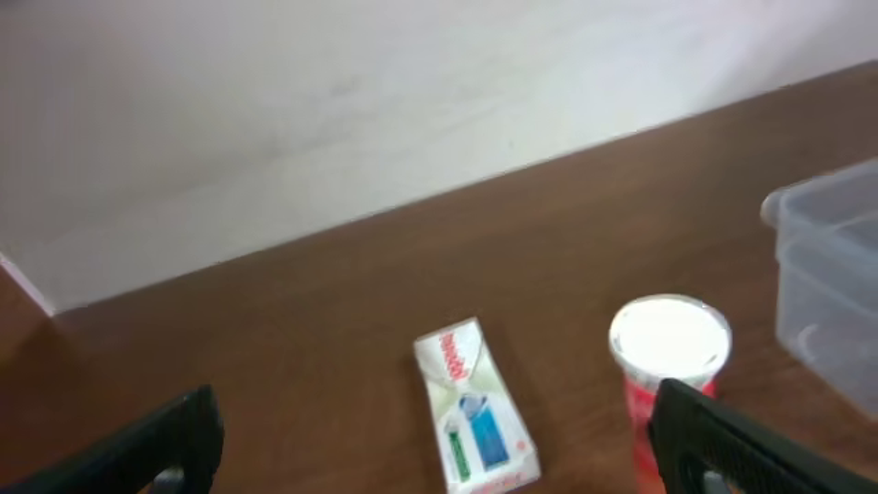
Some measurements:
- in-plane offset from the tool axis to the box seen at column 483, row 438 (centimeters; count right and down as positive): (+2.5, +13.6)
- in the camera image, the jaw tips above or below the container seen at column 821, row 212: below
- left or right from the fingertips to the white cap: right
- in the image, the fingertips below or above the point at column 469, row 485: above
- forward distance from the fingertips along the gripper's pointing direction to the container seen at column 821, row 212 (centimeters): 16.1
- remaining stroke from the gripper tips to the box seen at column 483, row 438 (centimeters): 10.8
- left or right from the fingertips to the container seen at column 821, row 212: right
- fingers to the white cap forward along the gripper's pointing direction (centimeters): 4.9
